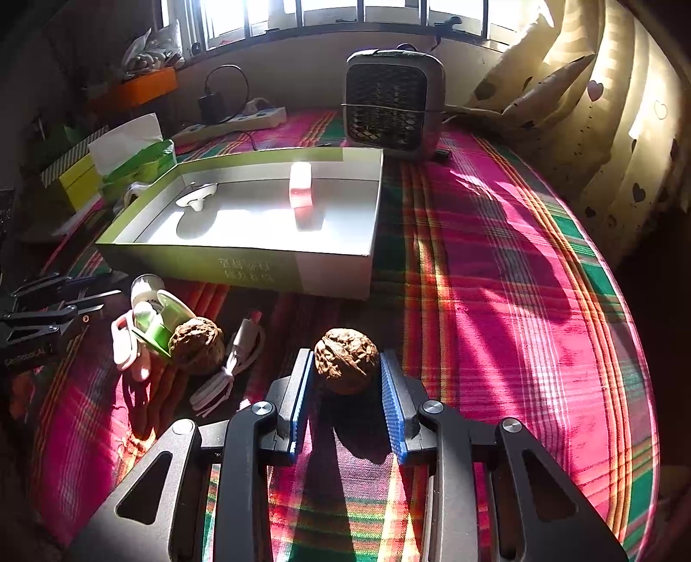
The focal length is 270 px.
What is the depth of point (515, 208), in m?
0.219
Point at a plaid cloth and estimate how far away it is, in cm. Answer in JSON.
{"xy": [495, 301], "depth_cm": 15.0}
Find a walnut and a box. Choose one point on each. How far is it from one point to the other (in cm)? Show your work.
Walnut: pixel (346, 358), depth ≈ 10.8 cm
Box: pixel (253, 205), depth ≈ 22.5 cm
Offset across the image ≈ 13.4 cm
Depth offset = 22.5 - 10.8 = 11.7 cm
Straight-line distance = √(offset across the image² + depth offset²) = √(13.4² + 11.7²) = 17.8 cm
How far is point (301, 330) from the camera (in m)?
0.145
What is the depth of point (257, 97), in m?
0.503
